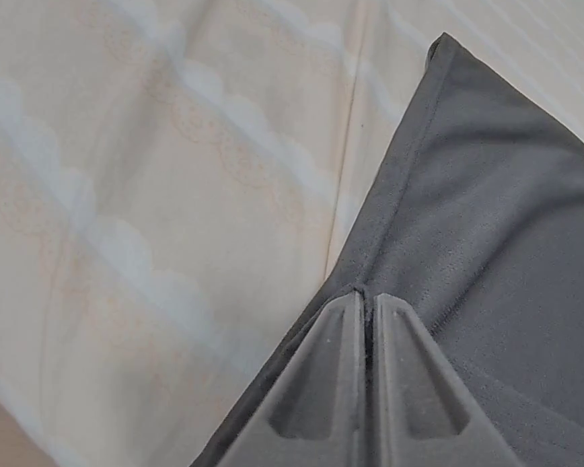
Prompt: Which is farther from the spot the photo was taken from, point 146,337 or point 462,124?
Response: It would be point 462,124.

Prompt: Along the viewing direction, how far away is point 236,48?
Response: I'd estimate 165 millimetres.

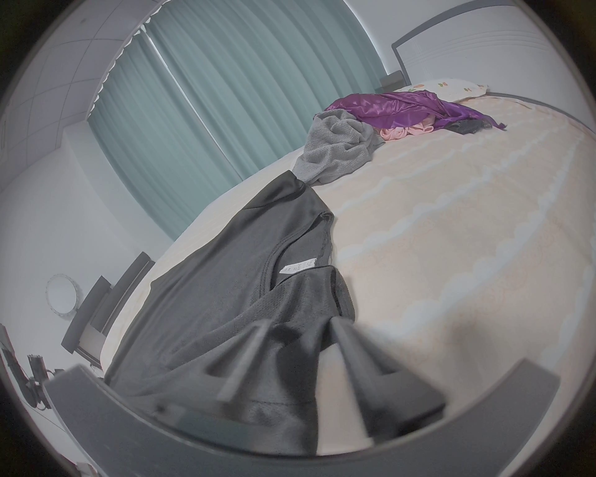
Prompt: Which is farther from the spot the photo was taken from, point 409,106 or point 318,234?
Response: It would be point 409,106.

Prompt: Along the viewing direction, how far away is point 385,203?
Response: I'd estimate 167 millimetres.

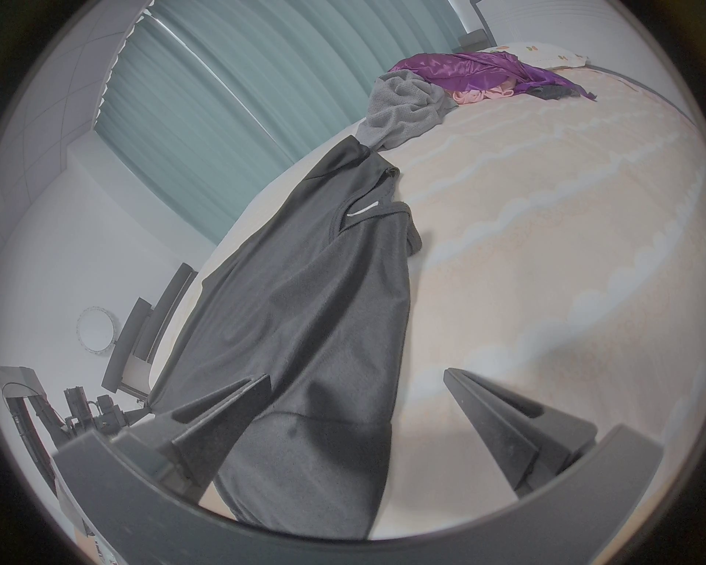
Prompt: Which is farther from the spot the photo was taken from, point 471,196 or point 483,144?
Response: It would be point 483,144.

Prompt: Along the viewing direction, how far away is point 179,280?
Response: I'd estimate 1729 millimetres.

